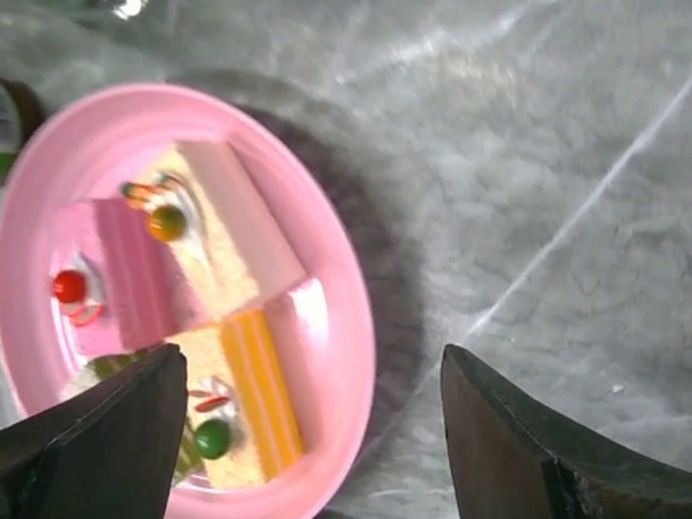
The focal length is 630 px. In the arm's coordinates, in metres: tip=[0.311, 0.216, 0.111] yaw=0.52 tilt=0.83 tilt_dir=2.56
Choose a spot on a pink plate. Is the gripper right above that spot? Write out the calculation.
Pink plate: pixel (335, 321)
Spot straight below the gripper: (438, 296)
Error right in the image ≈ -0.042 m
Error up in the image ≈ -0.013 m
Image right, in the arm's axes = (cos(yaw), sin(yaw)) = (cos(0.52), sin(0.52)) = (0.868, 0.497)
Image up, in the arm's axes = (-sin(yaw), cos(yaw)) = (-0.497, 0.868)
Move = error right × image right + error up × image up = -0.042 × (0.868, 0.497) + (-0.013) × (-0.497, 0.868) = (-0.030, -0.032) m
New position = tip + move = (0.311, 0.216) + (-0.030, -0.032) = (0.281, 0.184) m
Distance to move = √((-0.030)² + (-0.032)²) = 0.044 m
Lined up (within 0.02 m)? 0.044 ≥ 0.02, so no
